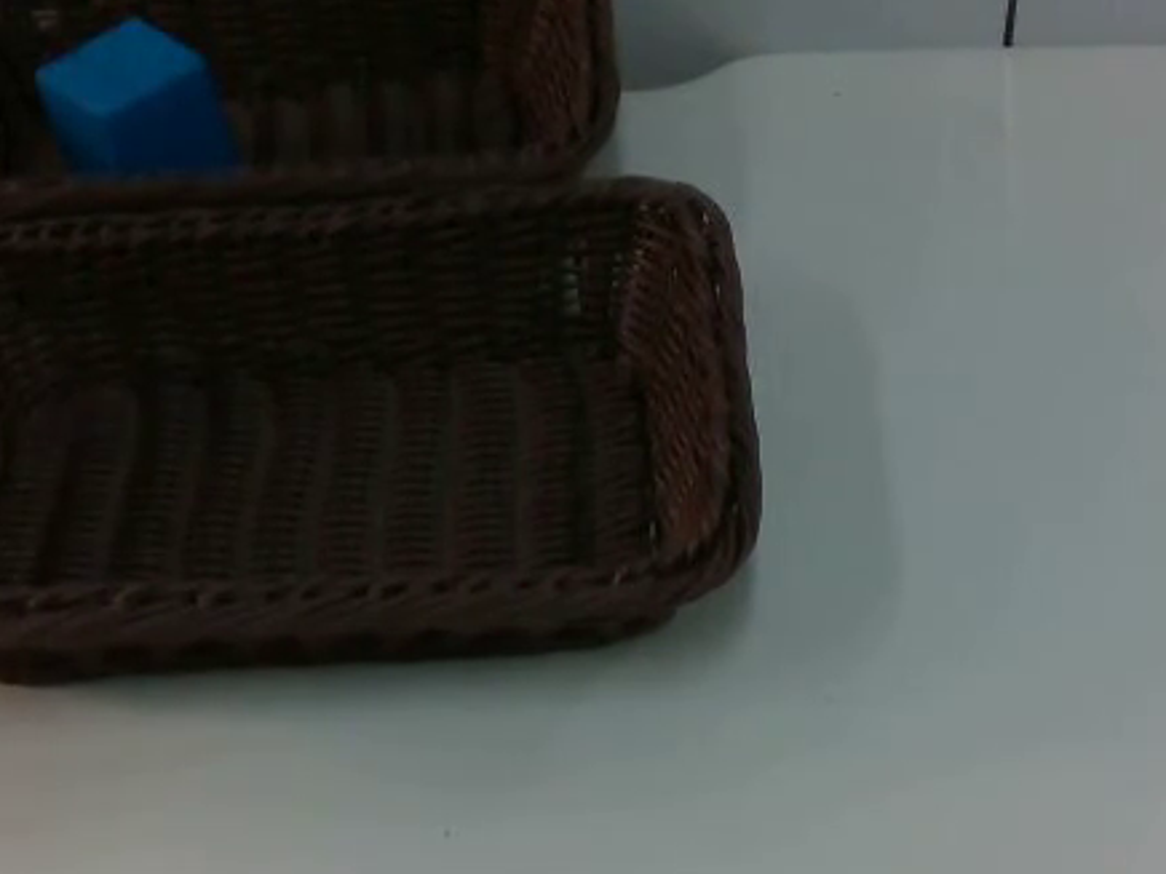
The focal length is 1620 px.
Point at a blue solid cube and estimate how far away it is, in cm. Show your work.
Position in the image: (129, 97)
Edges: (58, 138), (212, 83)
Apparent size = sqrt((212 - 58)^2 + (138 - 83)^2) = 164 px
Physical size: about 6.4 cm
Distance from the camera = focal length * physical size / apparent size = 1620 * 6.4 / 164 = 63.2 cm
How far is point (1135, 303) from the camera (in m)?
0.595
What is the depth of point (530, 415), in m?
0.568
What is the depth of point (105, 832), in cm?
48.2
